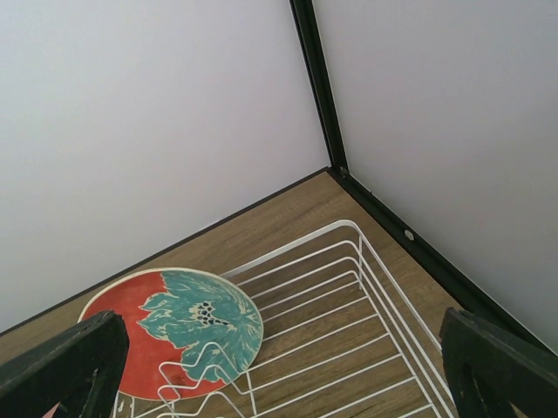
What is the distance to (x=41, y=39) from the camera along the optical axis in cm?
49.6

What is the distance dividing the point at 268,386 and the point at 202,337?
0.369 ft

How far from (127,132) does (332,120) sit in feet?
1.333

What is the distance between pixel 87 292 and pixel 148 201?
24.5 cm

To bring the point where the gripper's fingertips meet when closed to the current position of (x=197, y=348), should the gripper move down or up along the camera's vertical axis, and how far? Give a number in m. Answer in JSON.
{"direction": "down", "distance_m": 0.147}

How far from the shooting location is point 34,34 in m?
0.490

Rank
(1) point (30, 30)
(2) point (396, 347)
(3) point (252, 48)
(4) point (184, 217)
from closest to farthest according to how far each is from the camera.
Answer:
(2) point (396, 347) → (1) point (30, 30) → (3) point (252, 48) → (4) point (184, 217)

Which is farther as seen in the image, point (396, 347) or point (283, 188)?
point (283, 188)

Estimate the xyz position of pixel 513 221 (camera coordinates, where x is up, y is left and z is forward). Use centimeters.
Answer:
(-1.4, -26.1, 37.2)

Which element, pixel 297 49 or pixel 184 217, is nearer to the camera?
pixel 297 49

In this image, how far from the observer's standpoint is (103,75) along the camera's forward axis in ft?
1.798

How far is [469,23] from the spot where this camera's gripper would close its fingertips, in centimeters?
34.5

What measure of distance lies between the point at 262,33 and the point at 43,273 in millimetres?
644

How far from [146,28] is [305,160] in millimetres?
407

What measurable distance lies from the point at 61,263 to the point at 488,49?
790 mm

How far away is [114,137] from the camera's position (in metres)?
0.605

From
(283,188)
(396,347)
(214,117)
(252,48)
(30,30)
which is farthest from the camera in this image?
(283,188)

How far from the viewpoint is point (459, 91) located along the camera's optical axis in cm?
36.0

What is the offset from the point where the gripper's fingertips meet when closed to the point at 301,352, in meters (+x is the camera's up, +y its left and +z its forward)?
(-0.165, -0.032, 0.376)

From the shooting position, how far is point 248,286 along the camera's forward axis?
588mm

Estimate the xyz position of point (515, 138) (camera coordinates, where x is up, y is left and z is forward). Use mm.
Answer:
(67, -226, 319)

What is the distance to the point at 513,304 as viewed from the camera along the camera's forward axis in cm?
43.8

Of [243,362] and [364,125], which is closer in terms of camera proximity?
[243,362]

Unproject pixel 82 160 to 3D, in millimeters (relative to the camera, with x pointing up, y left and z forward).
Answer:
(87, 350, 605)

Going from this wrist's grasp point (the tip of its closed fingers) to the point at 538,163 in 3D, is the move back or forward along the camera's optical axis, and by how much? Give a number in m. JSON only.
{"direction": "forward", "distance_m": 0.214}

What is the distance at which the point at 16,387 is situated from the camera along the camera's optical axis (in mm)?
58

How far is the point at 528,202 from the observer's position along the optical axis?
1.114ft
